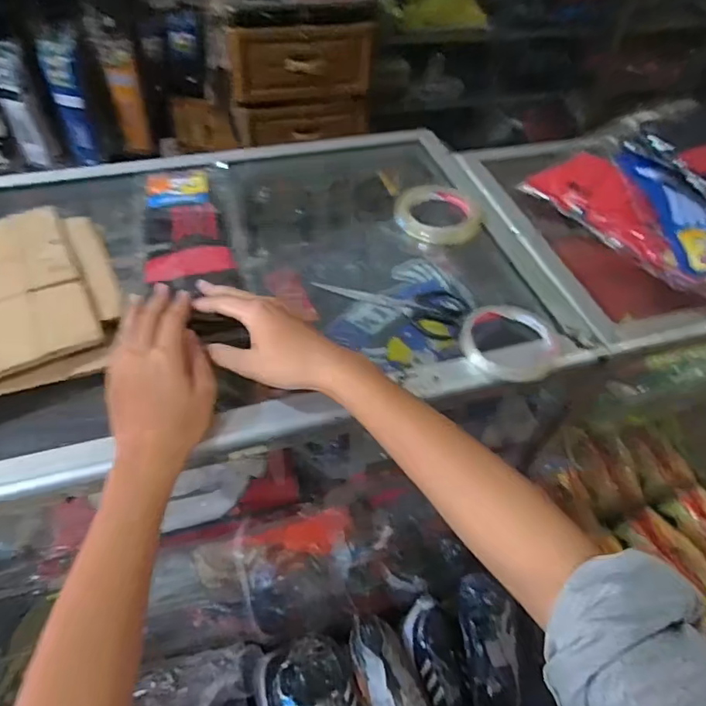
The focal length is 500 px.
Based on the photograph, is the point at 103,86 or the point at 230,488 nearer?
the point at 230,488

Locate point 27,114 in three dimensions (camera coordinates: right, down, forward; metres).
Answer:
(-1.049, -0.767, 1.624)

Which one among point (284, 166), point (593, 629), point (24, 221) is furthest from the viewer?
point (284, 166)

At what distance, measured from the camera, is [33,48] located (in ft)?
4.95

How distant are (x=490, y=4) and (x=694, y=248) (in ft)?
5.71

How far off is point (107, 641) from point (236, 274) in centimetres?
32.5

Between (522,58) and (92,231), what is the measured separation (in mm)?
1964

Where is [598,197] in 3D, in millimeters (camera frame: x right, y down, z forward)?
(303, -191, 621)

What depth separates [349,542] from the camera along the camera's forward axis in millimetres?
1061

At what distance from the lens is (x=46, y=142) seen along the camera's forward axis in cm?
168.8

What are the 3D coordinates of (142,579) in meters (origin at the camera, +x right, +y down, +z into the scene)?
(-0.140, 0.150, 0.335)

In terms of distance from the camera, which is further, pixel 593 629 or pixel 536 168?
pixel 536 168

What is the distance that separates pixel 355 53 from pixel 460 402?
1345 mm

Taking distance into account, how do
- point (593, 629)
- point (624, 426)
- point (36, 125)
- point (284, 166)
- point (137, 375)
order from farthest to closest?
point (36, 125), point (624, 426), point (284, 166), point (137, 375), point (593, 629)

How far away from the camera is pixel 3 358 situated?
0.41 metres

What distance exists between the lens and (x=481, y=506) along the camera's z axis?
0.34 meters

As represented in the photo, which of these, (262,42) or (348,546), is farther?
(262,42)

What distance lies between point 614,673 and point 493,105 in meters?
2.26

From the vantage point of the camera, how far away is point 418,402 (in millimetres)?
365

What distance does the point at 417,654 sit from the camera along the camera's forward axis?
1003 mm

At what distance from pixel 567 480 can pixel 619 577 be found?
102.4cm

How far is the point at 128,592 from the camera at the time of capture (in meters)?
0.32

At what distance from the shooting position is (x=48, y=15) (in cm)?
151.9
